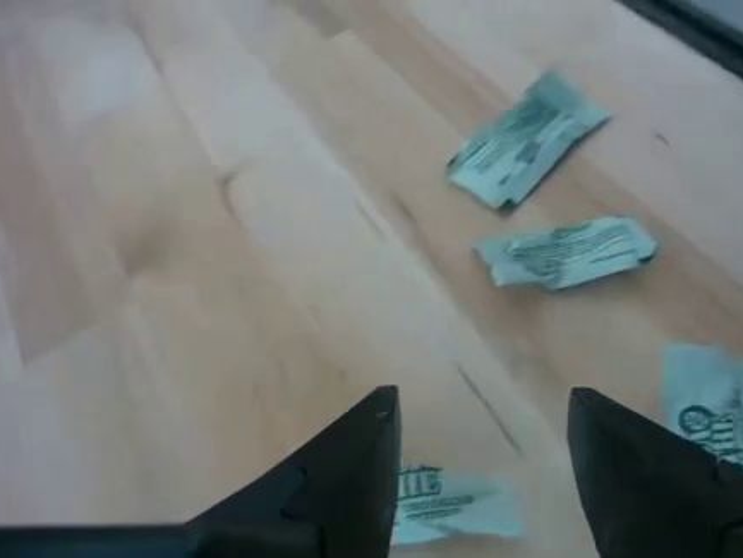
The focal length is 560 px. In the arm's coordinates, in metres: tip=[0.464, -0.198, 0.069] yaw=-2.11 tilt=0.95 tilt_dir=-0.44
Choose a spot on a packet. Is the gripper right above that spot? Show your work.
Packet: at (448, 505)
Going straight down, the gripper lands at: (500, 486)
Error right in the picture ≈ -0.012 m
Error up in the picture ≈ -0.007 m
Picture right, in the arm's axes = (cos(yaw), sin(yaw)) = (cos(-2.11), sin(-2.11)) = (-0.513, -0.858)
Picture up, in the arm's axes = (-sin(yaw), cos(yaw)) = (0.858, -0.513)
Move = error right * picture right + error up * picture up = -0.012 * (-0.513, -0.858) + (-0.007) * (0.858, -0.513) = (0.000, 0.014) m
Goal = tip + move = (0.464, -0.198) + (0.000, 0.014) = (0.464, -0.184) m
Length of the move = sqrt(0.000^2 + 0.014^2) = 0.014 m
Lined up (within 0.02 m)? 0.014 < 0.02, so yes
